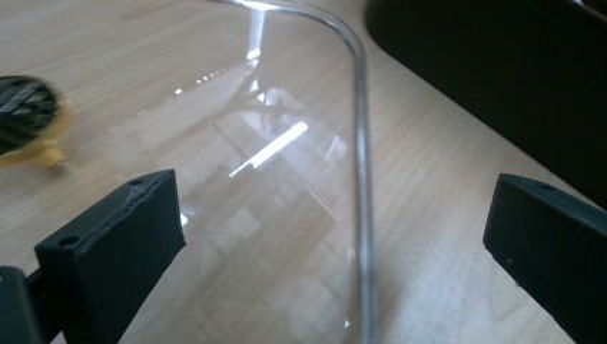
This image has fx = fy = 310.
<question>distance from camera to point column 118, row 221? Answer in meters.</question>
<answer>The camera is 0.06 m from point column 118, row 221.</answer>
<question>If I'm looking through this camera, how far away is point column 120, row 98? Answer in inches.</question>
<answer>Somewhere near 6 in.</answer>
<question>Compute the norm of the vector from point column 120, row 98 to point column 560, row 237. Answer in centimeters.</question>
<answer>Straight line: 17 cm.</answer>
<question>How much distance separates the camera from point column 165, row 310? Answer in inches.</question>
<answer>4 in or so.</answer>
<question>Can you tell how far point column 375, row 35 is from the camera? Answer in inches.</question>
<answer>About 7 in.</answer>
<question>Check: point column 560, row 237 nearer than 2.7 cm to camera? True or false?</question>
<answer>false</answer>
